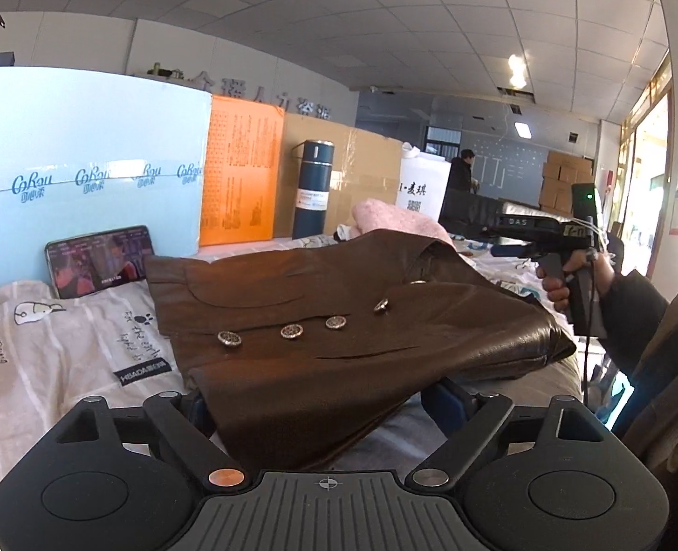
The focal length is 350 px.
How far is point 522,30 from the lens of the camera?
2.21 meters

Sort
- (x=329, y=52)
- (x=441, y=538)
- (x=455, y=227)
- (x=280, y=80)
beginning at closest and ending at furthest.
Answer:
(x=441, y=538) → (x=455, y=227) → (x=329, y=52) → (x=280, y=80)

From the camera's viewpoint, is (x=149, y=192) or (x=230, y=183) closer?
(x=149, y=192)

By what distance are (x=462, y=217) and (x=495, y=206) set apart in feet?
0.80

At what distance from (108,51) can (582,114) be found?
5.99 m

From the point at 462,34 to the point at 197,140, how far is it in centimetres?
346.3

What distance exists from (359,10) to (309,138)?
2973mm

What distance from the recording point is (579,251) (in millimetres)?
325

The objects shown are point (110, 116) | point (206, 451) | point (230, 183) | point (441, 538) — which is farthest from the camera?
point (230, 183)

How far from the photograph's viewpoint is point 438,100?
5016 millimetres

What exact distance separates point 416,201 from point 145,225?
86.8 cm

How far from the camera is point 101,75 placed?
30.0 centimetres

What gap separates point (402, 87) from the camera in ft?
16.18

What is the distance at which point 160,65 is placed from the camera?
298.0cm

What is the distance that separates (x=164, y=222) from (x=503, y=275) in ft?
2.07

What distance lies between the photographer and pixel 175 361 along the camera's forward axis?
23.7 centimetres

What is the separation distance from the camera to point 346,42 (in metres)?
3.49

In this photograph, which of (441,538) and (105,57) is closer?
(441,538)

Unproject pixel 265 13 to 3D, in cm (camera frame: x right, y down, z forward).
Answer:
(-74.2, -275.5, 280.6)

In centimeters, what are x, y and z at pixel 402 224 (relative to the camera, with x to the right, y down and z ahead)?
(12.3, -9.9, 66.1)

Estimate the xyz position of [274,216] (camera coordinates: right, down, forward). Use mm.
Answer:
(-137, -125, 724)

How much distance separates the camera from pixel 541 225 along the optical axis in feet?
1.13

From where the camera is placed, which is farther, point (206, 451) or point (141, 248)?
point (141, 248)
